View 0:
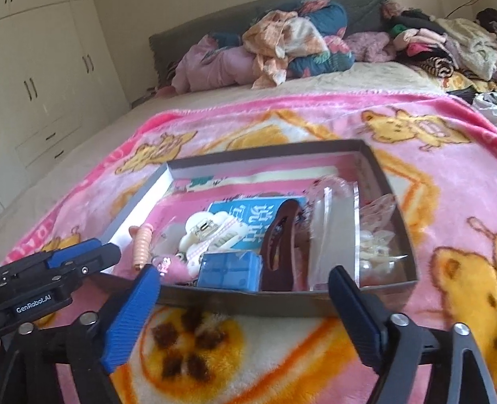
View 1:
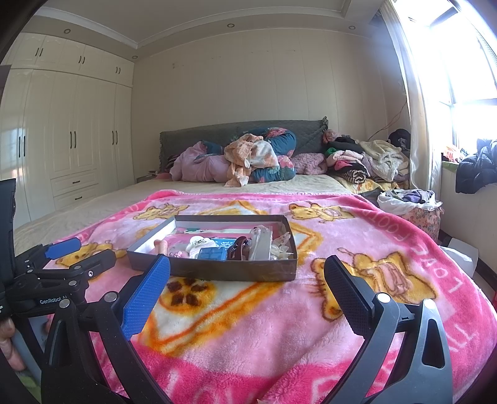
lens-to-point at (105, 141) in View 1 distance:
2.095 meters
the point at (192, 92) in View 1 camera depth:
2.312 meters
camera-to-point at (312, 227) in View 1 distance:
0.482 meters
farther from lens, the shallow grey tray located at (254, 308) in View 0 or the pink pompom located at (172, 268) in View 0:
The pink pompom
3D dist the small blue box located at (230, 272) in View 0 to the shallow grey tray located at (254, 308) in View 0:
0.032 meters
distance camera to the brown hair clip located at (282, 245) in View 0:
0.188 meters
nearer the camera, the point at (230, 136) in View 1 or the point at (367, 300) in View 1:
The point at (367, 300) in View 1
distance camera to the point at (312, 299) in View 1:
0.223 meters
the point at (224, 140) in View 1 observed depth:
2.190 meters
